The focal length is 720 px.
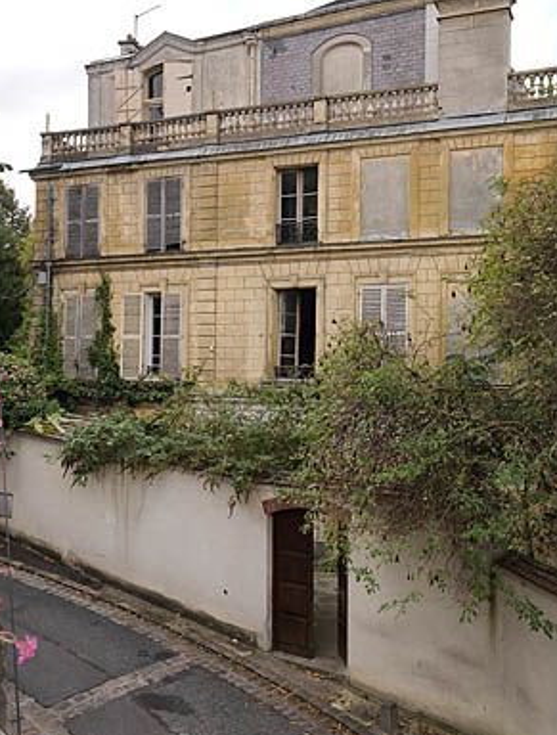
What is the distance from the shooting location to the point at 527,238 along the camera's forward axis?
291 inches

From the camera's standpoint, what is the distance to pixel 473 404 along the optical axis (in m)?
7.36

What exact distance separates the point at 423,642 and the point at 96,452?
624 cm

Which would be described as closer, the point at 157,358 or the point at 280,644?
the point at 280,644

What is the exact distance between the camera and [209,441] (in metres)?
10.5

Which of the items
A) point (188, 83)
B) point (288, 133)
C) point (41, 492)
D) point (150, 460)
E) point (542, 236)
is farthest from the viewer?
point (188, 83)

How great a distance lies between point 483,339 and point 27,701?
6.64 metres

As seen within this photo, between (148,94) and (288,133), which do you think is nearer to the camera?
(288,133)

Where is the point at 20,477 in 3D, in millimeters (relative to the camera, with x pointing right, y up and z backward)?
(-5112, -2172, -14085)

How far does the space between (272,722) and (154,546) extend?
4.04 metres

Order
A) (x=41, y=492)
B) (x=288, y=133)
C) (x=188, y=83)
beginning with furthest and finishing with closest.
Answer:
(x=188, y=83) > (x=288, y=133) > (x=41, y=492)

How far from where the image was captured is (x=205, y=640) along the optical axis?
9.98 m

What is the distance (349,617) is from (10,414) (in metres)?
8.69

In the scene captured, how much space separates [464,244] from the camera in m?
15.1

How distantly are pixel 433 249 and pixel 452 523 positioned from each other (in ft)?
30.8

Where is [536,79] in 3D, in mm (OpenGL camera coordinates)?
(5268, 5881, -14617)

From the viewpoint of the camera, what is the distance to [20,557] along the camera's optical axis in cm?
1329

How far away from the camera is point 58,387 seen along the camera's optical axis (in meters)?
17.9

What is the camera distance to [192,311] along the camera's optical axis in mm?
17415

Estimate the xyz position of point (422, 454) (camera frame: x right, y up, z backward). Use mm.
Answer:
(1357, -822, -6808)

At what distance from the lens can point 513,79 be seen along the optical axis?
1481 centimetres

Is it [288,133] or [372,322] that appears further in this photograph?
[288,133]

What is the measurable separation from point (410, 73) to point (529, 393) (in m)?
12.7
